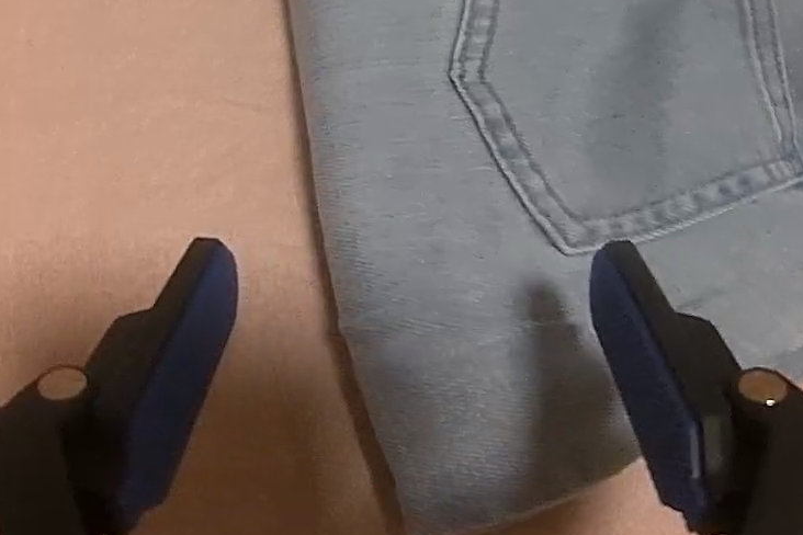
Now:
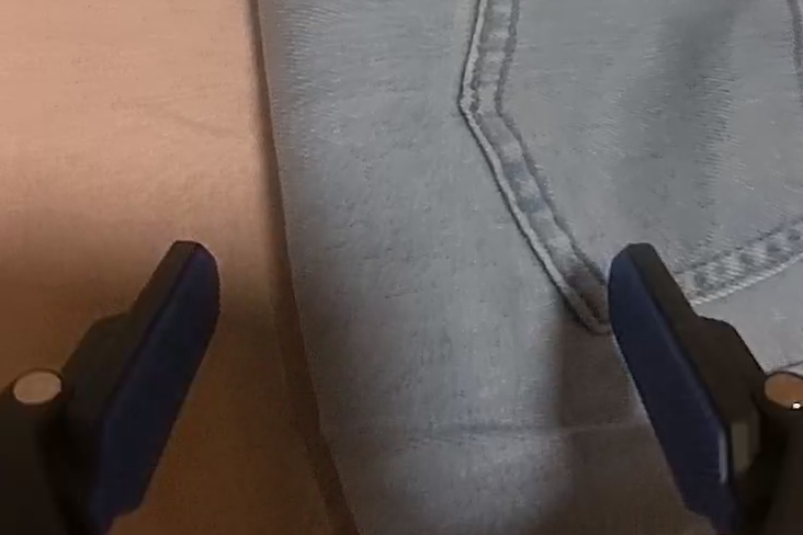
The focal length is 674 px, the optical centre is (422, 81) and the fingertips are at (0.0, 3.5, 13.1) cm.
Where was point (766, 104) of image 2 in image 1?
[715, 71]
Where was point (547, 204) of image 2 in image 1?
[524, 153]
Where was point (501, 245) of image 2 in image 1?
[485, 182]
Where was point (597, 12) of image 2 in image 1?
[566, 2]
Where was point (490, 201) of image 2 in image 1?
[475, 148]
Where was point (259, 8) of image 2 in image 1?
[290, 10]
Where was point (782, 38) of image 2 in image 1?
[728, 16]
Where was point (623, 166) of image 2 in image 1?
[590, 126]
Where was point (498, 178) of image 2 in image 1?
[481, 131]
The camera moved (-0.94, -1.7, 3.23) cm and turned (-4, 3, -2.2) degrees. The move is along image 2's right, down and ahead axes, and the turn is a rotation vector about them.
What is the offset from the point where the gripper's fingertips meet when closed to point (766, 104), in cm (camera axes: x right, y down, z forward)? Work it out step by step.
Same point in image 1: (715, 71)
Lens distortion: too large to triangulate
Depth by eye: about 14.3 cm
Right of the camera: about 8.0 cm
Down from the camera: about 0.5 cm
From the fingertips = (right, down, depth) - fingertips = (8.0, 0.5, 14.3) - (0.0, 3.5, 13.1) = (8.0, -3.0, 1.2) cm
Between the fingers? no
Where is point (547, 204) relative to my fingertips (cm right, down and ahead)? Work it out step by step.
Same point in image 1: (524, 153)
Lens distortion: small
Without the rotation = (524, 153) rotated by (4, -3, 2.2) degrees = (486, 109)
Disparity in y = 109 - 204 = -95 px
Pixels from centre = 109 - 81 = 28 px
Depth = (focal length * move down - pixels from centre * move ahead) / disparity = (674 * (-1.7) - 28 * 3.23) / (-95) = (-1145.8 - 90.44) / (-95) = -1236.24 / (-95) = 13.0 cm
Right of the camera = (x - centre x) * depth / focal length = (547 - 422) * 13.0 / 674 = 2.4 cm
Down from the camera = (y - centre y) * depth / focal length = (204 - 81) * 13.0 / 674 = 2.4 cm
From the fingertips = (right, down, depth) - fingertips = (2.4, 2.4, 13.0) - (0.0, 3.5, 13.1) = (2.4, -1.1, -0.1) cm
Between the fingers? maybe
